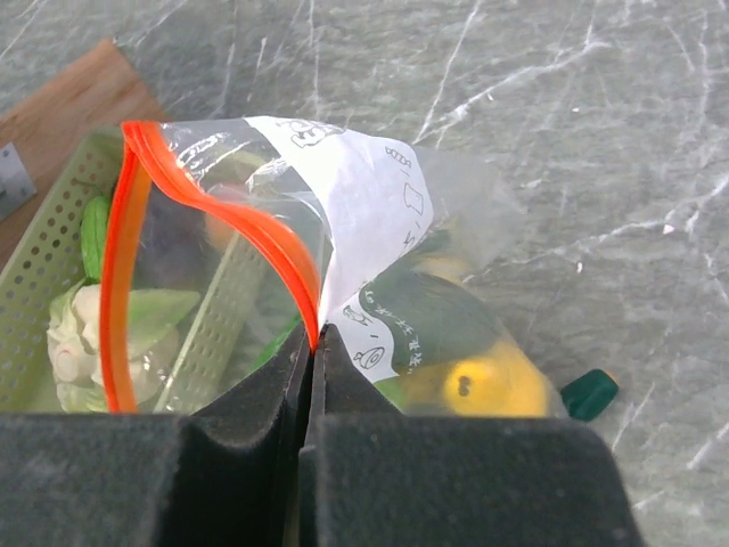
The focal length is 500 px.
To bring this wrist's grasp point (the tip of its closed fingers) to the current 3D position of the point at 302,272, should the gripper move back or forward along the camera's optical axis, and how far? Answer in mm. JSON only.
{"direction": "back", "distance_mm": 25}

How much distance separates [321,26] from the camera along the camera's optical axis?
558mm

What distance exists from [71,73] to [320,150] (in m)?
0.62

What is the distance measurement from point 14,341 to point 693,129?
2.060ft

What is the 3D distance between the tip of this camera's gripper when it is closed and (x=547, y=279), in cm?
30.6

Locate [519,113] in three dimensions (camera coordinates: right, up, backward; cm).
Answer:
(14.4, 14.9, -46.8)

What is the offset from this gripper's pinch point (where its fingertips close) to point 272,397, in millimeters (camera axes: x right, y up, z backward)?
(-1, -4, 61)

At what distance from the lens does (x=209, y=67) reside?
0.57 meters

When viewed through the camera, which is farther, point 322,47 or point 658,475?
point 322,47

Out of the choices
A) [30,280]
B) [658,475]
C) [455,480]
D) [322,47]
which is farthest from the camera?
[322,47]

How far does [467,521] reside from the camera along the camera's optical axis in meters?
0.03

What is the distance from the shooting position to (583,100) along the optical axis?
46.0 centimetres

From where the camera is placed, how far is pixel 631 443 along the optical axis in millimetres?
356

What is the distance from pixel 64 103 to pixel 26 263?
26.1cm

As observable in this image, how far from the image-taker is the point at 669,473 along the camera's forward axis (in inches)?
13.62

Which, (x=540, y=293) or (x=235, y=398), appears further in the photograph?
(x=540, y=293)

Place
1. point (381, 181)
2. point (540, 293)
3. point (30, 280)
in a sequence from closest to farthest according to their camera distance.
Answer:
point (381, 181) < point (540, 293) < point (30, 280)

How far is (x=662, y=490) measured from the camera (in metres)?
0.34

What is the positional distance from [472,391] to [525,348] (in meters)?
0.12

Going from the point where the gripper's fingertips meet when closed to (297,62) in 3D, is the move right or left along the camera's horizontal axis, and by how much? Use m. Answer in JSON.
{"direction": "left", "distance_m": 0.060}

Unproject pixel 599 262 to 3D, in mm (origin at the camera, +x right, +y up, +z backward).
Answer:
(187, 9, -405)

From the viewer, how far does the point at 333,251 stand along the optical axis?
134mm

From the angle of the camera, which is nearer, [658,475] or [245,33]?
[658,475]

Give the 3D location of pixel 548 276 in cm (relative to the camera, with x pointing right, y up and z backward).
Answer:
(14.8, -0.2, -40.9)

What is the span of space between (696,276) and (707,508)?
0.16 meters

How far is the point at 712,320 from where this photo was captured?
0.38 m

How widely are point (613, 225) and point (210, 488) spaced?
0.43 meters
